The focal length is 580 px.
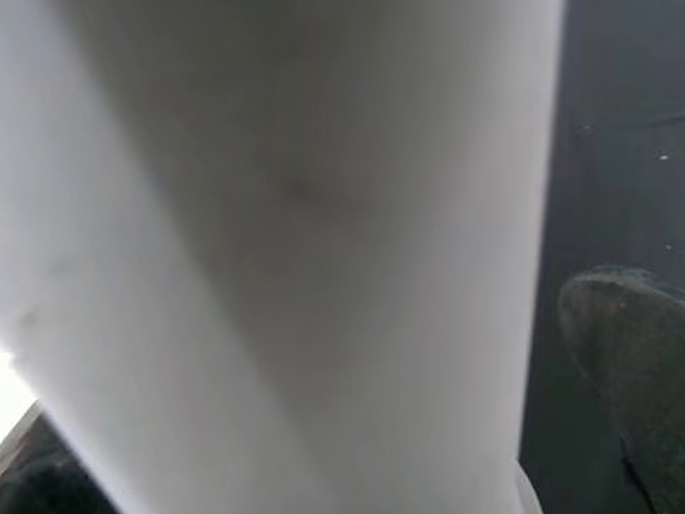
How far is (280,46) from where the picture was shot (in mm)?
109

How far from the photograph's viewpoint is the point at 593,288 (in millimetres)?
83

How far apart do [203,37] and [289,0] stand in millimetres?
17

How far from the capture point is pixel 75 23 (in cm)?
9.5

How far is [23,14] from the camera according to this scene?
0.317 feet

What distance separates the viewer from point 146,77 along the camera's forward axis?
104 mm

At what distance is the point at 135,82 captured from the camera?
0.107 metres

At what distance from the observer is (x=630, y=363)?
0.075 meters

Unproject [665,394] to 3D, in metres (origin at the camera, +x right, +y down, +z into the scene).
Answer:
(0.041, 0.017, 0.072)

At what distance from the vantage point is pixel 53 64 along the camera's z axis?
4.31 inches

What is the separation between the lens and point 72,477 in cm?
6.8

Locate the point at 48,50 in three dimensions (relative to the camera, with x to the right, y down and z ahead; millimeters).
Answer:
(-55, -39, 105)

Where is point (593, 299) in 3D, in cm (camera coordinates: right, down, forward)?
(3.6, 0.6, 8.1)
